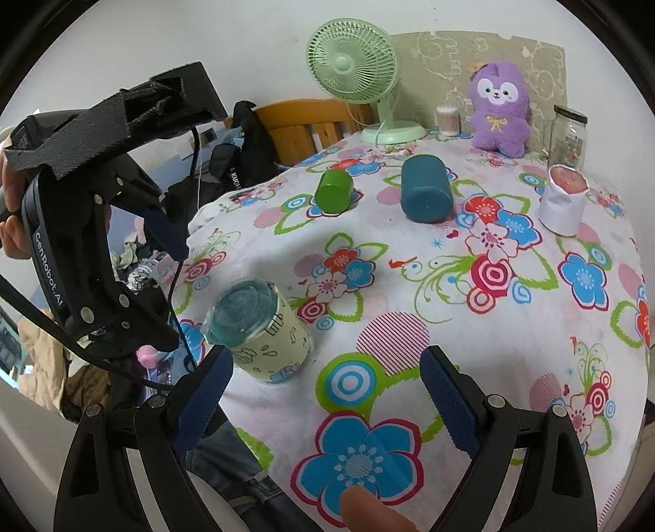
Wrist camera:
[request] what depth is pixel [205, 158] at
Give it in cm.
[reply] Maybe 115.5 cm.
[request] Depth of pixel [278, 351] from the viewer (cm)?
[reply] Somewhere near 17.3 cm.
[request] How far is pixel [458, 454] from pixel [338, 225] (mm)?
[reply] Best guess: 293 mm.
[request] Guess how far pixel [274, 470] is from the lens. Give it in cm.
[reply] Maybe 14.5 cm.
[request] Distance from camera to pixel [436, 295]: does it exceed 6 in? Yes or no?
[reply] yes
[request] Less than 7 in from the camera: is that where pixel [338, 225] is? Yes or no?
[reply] no
